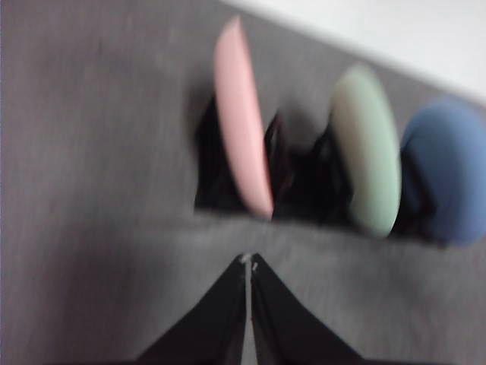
Exercise: find the lateral displacement from the fingertips to the blue plate seen at <448, 179>. (Unit: cm) No need to be exact.
24 centimeters to the right
Exercise: find the lateral displacement from the fingertips to the green plate seen at <368, 148>. (Unit: cm) No need to be exact.
11 centimeters to the right
With 30 centimeters more along my pointing direction, would I still be short of the pink plate seen at <241, 156>? (Y/N)
N
Determine if the end effector, advanced 10 centimeters along its pointing direction, would still be short of the blue plate seen at <448, 179>. (Y/N)
Y
How far must the jaws travel forward to reach the level of the green plate seen at <368, 148> (cm)? No need to be exact.
21 centimeters
